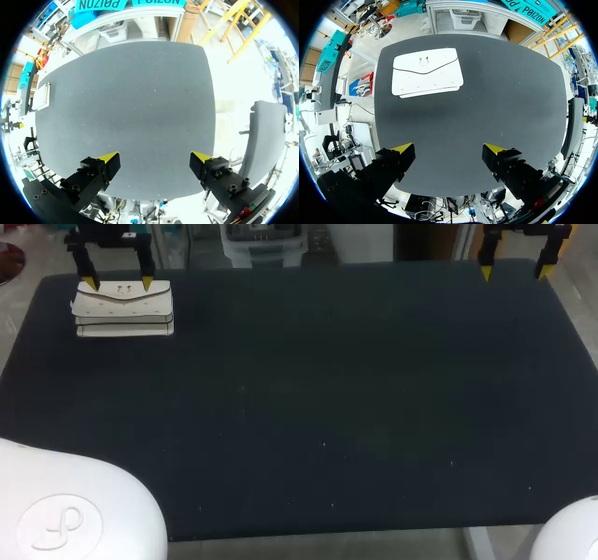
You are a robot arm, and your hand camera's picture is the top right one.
1. Does the surface at (384, 76) or the surface at (407, 93) sit farther from the camera?
The surface at (384, 76) lies farther out.
2. Does the surface at (432, 162) or the bag located at (428, 71) sit farther from the camera?
The surface at (432, 162) lies farther out.
3. depth of the surface at (447, 47)
(in millimetres)
312 mm.
4. Camera distance of the surface at (409, 170)? (in millimetres)
Estimated at 330 mm.
5. Camera distance of the surface at (449, 127)? (in millimetres)
About 322 mm.
6. What's the camera's distance to the surface at (515, 82)? (in millimetres)
Approximately 315 mm.
7. How far is the surface at (384, 76) located from the surface at (515, 82)? (in millimetres)
Looks like 521 mm.
8. Judging from the image, how far is the surface at (449, 127) from the bag located at (428, 71)? (in millimetres)
My estimate is 184 mm.
